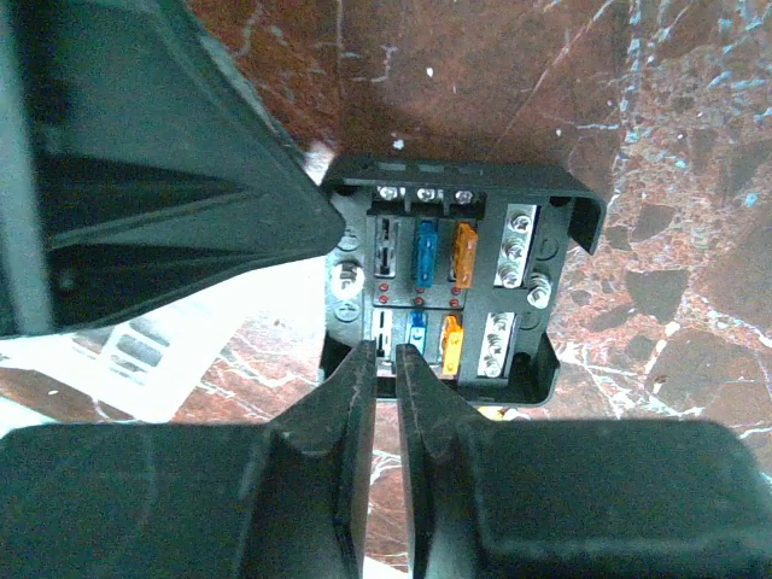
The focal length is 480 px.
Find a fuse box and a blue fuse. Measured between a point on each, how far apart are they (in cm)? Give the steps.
Fuse box: at (446, 259), depth: about 15.6 cm
Blue fuse: at (427, 229), depth: about 14.8 cm
Gap across the image: about 1.1 cm
Depth gap = 15.6 - 14.8 = 0.8 cm
Total distance = sqrt(gap across the image^2 + depth gap^2) = sqrt(1.1^2 + 0.8^2) = 1.4 cm
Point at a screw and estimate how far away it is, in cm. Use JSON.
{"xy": [465, 198], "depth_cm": 15.1}
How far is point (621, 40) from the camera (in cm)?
14.5
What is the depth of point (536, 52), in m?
0.147
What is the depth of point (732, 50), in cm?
14.6
